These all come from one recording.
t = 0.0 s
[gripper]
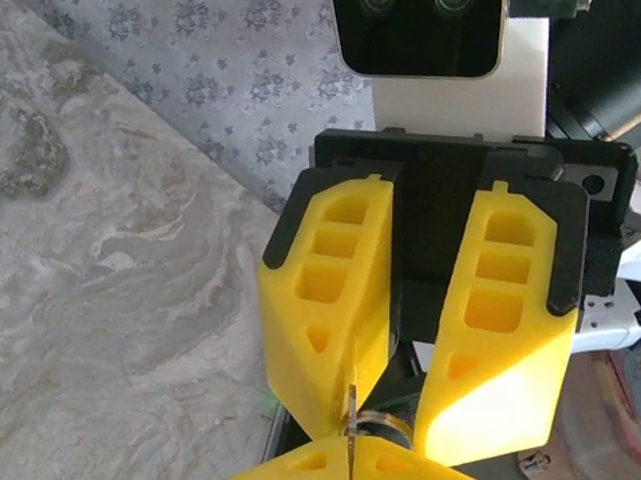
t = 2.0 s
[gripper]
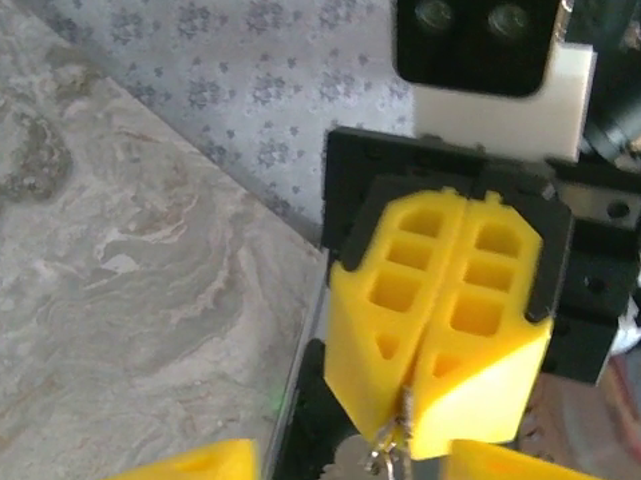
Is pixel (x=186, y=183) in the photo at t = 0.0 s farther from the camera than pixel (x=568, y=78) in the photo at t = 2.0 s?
Yes
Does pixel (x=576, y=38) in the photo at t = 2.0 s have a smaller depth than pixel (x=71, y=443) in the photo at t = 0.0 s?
Yes
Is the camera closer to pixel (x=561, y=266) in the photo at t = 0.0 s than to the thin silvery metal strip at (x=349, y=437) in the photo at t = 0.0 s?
No
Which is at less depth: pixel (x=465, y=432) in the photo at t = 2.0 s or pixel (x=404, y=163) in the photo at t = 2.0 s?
Pixel (x=465, y=432) in the photo at t = 2.0 s
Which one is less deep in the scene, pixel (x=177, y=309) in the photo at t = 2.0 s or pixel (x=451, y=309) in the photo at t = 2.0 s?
Pixel (x=451, y=309) in the photo at t = 2.0 s
